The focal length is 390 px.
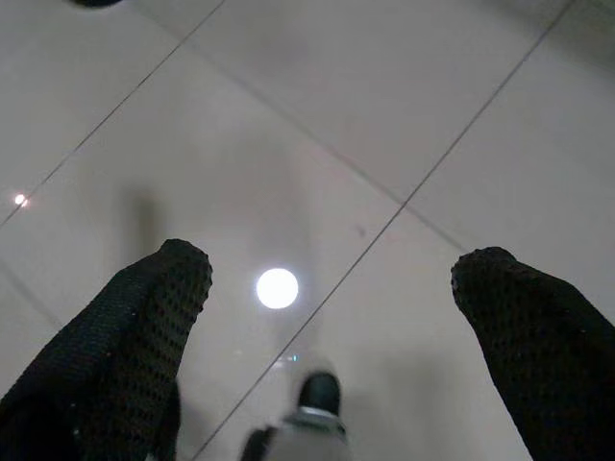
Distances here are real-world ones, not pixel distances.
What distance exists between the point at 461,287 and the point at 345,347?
0.545 meters

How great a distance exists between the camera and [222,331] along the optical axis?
0.620 m

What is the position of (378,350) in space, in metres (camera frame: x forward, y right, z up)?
(0.605, 0.111, -0.194)

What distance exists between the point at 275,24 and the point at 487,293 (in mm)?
828

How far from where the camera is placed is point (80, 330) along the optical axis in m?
0.062

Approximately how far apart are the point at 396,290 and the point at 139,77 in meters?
0.642

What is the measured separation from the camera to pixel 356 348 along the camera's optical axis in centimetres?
60.8

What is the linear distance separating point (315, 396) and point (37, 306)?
0.478 metres

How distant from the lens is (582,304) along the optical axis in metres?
0.073

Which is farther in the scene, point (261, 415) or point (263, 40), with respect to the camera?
point (263, 40)

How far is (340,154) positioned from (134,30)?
51.9 centimetres

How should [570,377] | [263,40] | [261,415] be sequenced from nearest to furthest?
1. [570,377]
2. [261,415]
3. [263,40]

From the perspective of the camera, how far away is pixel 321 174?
673 mm

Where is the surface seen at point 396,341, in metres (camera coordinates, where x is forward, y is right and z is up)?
(0.607, 0.139, -0.181)

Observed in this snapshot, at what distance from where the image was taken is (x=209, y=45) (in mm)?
775

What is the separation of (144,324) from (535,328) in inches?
2.80

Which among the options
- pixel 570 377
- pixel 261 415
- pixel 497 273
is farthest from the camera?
pixel 261 415

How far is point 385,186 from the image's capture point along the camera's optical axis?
66.3cm

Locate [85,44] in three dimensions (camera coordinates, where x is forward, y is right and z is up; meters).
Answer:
(0.814, -0.466, 0.381)

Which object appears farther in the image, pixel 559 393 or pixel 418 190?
pixel 418 190

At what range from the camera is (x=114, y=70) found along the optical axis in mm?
788

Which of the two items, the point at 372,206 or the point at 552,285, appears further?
the point at 372,206

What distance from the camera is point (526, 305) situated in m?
0.075
